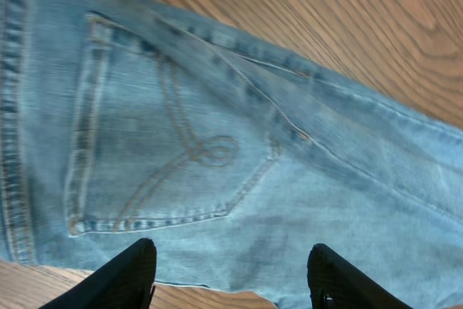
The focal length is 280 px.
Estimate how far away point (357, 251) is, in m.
0.284
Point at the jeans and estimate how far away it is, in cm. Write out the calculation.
Position in the image: (303, 172)
Endpoints: (210, 287), (251, 36)
Span in the image = √((251 - 210)² + (287 - 36)²) = 254 px
Real span ≈ 22.1 cm
Distance from the camera = focal length · real span / span in the image = 280 · 22.1 / 254 = 24.4 cm
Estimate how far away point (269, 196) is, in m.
0.246
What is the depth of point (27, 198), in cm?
17.3
